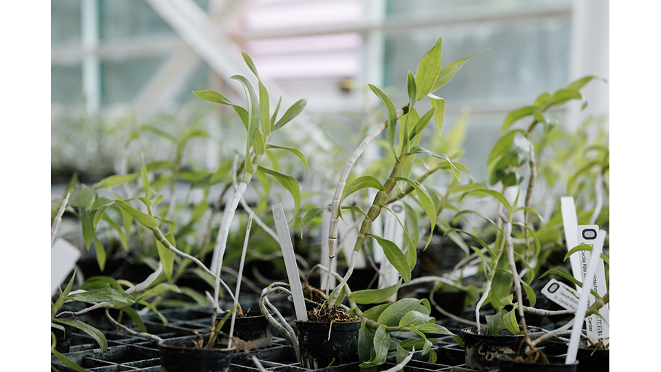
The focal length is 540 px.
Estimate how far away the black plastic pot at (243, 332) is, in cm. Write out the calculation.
Edge pixels: (217, 337), (272, 335)
Actual size ≈ 6.6 cm
Apparent size = √((272 − 217)² + (337 − 335)²) = 55 px
Depth = focal length × actual size ÷ apparent size = 540 × 6.6 ÷ 55 = 64.8 cm
